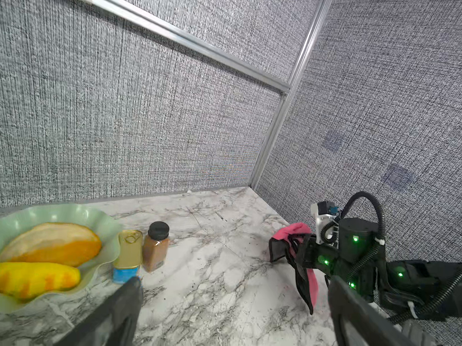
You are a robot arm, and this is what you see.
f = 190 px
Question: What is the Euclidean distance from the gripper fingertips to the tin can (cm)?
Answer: about 40.6 centimetres

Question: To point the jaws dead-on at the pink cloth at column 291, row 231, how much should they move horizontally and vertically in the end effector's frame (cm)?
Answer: right by 15.0 centimetres and down by 25.1 centimetres

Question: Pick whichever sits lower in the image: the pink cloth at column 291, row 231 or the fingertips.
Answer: the fingertips

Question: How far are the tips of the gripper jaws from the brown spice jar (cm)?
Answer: about 36.8 centimetres

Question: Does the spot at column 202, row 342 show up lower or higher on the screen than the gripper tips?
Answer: lower

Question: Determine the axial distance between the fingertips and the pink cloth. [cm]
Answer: about 31.3 centimetres

